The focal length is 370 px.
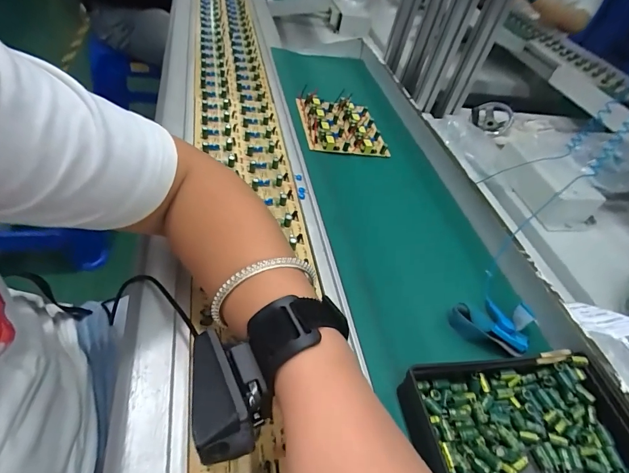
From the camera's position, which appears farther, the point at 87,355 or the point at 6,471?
the point at 87,355

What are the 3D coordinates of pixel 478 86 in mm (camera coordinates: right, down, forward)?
(497, -455, 1128)

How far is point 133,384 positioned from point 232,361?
10.4cm

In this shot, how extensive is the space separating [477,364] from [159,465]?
0.765 ft

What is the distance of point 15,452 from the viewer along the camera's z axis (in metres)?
0.273

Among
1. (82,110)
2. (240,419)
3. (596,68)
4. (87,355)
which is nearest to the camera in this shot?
(240,419)

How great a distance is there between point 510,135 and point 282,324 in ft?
2.830

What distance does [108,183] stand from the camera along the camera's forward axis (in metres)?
0.234

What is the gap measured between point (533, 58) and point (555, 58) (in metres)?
0.058

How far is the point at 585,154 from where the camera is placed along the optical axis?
651 millimetres

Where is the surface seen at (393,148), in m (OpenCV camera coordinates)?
(0.112, -0.125, 0.527)

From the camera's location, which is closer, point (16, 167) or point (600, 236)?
point (16, 167)

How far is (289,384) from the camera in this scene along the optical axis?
7.15 inches

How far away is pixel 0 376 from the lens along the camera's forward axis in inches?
11.04

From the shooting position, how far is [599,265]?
667 millimetres

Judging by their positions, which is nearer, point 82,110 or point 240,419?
point 240,419

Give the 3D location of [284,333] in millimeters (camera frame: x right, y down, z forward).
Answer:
(-16, 51, 194)

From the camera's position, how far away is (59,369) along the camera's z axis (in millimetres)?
362

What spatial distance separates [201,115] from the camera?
53.2 centimetres

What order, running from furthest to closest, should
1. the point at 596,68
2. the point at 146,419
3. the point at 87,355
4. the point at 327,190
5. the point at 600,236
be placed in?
the point at 596,68, the point at 600,236, the point at 327,190, the point at 87,355, the point at 146,419

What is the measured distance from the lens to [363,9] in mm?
1327

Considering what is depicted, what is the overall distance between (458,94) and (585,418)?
2.638 feet

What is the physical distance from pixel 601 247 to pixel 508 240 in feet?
1.425
